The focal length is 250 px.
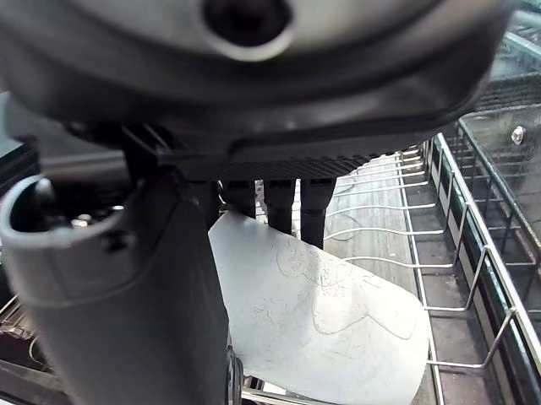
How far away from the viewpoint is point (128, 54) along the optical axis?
41 millimetres

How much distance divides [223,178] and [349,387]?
0.100 m

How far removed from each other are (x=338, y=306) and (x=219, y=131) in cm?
9.3

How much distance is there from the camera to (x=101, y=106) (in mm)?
45

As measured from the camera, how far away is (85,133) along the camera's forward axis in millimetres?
46

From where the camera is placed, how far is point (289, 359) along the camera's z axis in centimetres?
10.7

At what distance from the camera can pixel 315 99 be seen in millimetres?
49

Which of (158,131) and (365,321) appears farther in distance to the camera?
(365,321)

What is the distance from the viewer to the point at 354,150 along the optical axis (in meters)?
0.067

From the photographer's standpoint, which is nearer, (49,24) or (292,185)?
(49,24)

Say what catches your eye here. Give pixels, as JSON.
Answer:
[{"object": "cup", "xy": [326, 325]}]

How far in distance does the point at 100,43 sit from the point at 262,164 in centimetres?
5.2

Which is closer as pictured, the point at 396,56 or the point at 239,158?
the point at 396,56

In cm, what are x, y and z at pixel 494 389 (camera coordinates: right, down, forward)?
(15.0, 11.9, 16.8)

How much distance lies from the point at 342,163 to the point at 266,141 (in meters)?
0.031

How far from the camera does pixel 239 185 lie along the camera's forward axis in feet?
0.421

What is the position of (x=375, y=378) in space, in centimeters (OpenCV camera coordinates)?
(4.5, 7.1, 10.8)

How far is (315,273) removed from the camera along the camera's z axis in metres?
0.117
